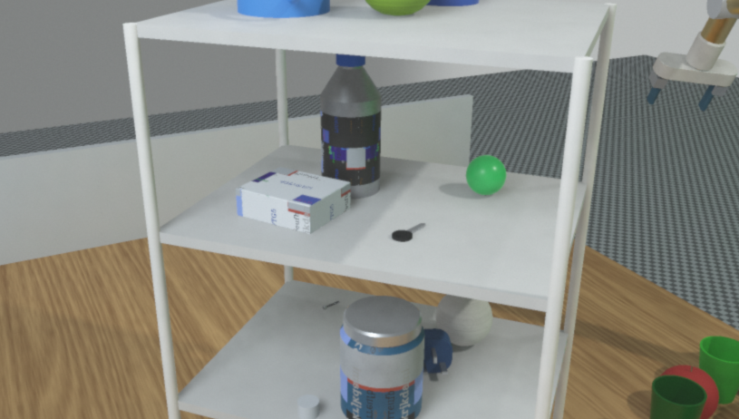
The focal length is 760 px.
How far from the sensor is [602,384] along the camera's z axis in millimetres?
1176

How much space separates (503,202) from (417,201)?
9.0cm

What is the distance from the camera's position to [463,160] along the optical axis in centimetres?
198.6

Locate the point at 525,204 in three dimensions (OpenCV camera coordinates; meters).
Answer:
(0.163, -0.005, 0.795)

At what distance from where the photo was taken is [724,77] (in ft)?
4.50

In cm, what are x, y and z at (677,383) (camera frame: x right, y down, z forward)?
(41.2, 23.2, 102.1)

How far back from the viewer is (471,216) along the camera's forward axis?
0.77 m

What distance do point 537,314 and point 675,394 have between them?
0.36 metres

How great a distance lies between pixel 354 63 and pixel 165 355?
35.4cm

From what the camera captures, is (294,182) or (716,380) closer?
(294,182)

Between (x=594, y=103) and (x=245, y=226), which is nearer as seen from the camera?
(x=245, y=226)

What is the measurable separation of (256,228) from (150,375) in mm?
566

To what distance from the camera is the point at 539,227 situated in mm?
743

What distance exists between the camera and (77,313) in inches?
53.49

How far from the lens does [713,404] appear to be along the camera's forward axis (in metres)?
1.06

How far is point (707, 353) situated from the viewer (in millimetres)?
1116

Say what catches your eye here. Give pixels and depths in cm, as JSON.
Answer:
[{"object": "ball", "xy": [463, 319], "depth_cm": 86.4}, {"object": "key", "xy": [406, 234], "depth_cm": 71.6}, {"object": "cup", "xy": [724, 370], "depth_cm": 110.4}, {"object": "jar", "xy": [382, 361], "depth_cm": 72.1}]
